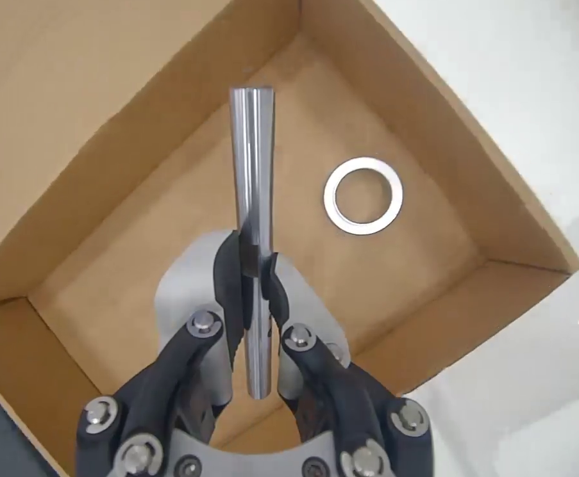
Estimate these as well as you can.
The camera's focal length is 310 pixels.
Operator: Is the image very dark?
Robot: No, the scene is lit well enough to see the objects clearly.
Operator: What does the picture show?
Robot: A gripper holds a shiny metal rod over an open cardboard box with a metal ring lying inside.
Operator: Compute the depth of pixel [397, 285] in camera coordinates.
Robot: Pixel [397, 285] sits about 23.1 cm away.
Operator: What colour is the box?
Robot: The box is brown.
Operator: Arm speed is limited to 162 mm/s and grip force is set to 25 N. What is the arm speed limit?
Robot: 162 mm/s
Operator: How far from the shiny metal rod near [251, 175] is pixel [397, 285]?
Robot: Roughly 15.7 cm.
